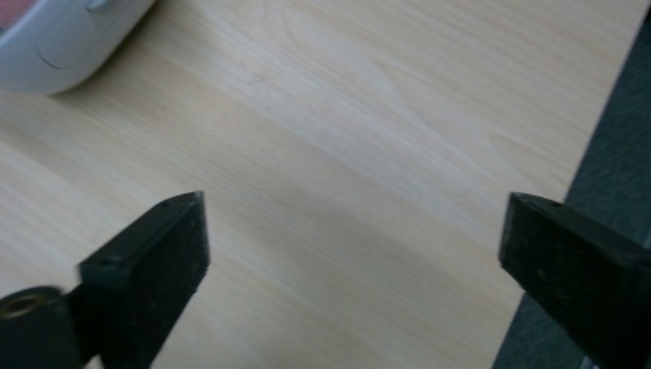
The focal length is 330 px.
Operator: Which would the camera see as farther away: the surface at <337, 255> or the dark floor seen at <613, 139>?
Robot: The dark floor seen at <613, 139>.
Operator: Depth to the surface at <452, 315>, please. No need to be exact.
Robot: 189 mm.
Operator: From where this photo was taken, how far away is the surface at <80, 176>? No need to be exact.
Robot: 193 mm.
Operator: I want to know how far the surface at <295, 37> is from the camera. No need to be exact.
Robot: 215 mm.
